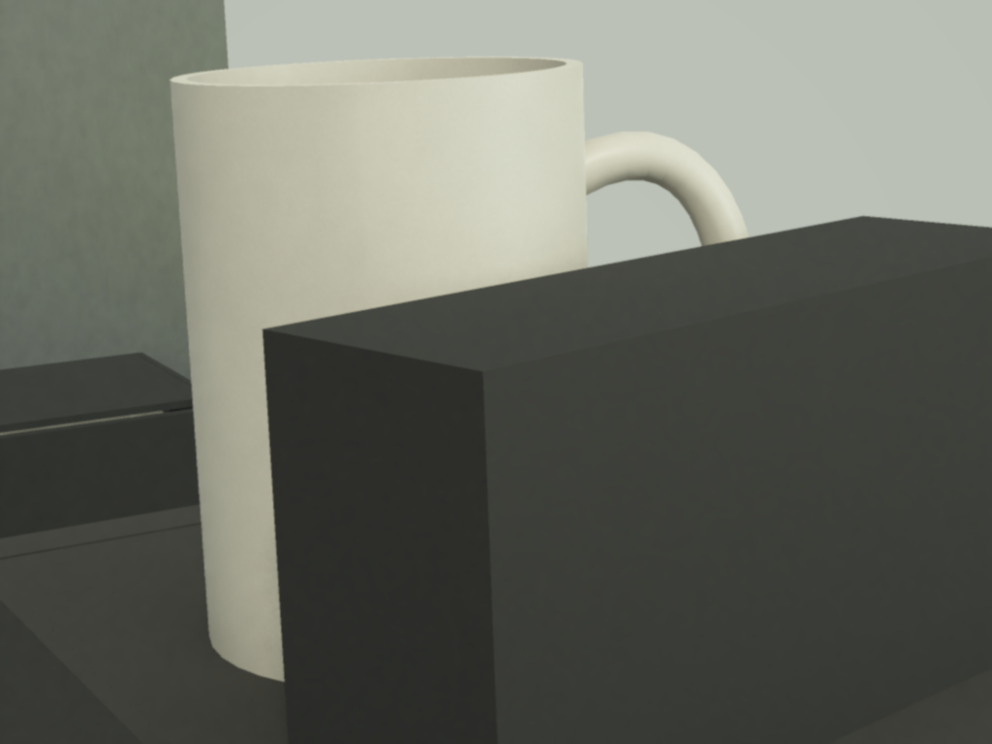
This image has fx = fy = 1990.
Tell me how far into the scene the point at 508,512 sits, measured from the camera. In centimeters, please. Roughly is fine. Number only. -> 29
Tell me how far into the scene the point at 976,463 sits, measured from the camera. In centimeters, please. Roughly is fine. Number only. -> 37
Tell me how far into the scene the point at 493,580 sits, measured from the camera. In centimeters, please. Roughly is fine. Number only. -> 29
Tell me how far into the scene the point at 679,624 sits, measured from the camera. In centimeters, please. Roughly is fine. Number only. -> 32
